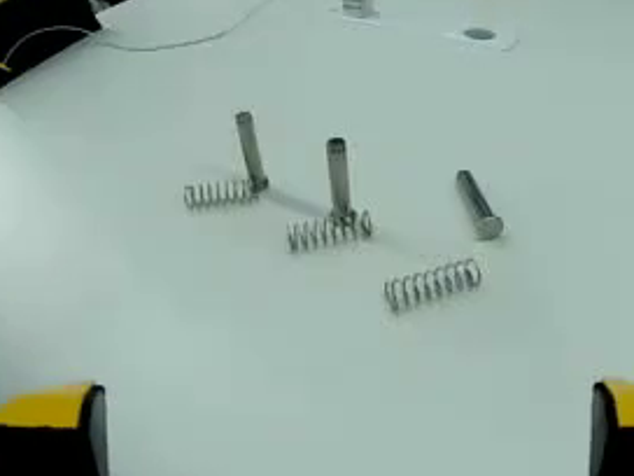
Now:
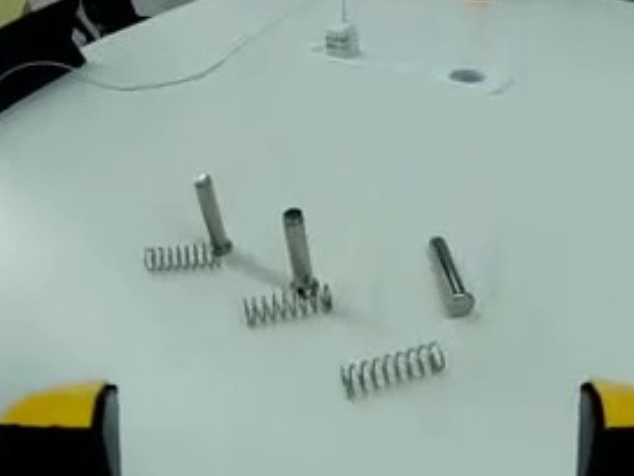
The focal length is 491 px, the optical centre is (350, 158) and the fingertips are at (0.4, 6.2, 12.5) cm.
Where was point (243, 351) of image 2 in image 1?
[282, 278]
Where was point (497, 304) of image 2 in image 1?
[520, 233]
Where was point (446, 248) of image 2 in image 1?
[472, 180]
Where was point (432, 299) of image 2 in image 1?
[463, 224]
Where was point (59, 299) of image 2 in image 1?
[96, 241]
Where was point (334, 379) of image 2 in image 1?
[377, 294]
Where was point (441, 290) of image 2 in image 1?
[471, 216]
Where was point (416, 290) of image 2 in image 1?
[447, 217]
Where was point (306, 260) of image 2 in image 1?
[346, 190]
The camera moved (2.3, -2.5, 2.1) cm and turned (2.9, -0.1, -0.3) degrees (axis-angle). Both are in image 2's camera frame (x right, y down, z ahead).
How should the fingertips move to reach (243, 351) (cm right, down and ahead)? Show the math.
Match in image 1: (282, 278)
Lens distortion: too large to triangulate
Depth by eye ≈ 25.3 cm
Right of the camera ≈ -5.9 cm
Down from the camera ≈ 10.7 cm
Offset = (right, down, depth) - fingertips = (-5.9, 10.7, 25.3) - (0.4, 6.2, 12.5) = (-6.3, 4.5, 12.8) cm
Between the fingers? no
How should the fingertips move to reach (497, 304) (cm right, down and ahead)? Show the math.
Match in image 1: (520, 233)
Lens distortion: too large to triangulate
Depth by eye ≈ 26.9 cm
Right of the camera ≈ 8.6 cm
Down from the camera ≈ 8.5 cm
Offset = (right, down, depth) - fingertips = (8.6, 8.5, 26.9) - (0.4, 6.2, 12.5) = (8.2, 2.3, 14.4) cm
Between the fingers? no
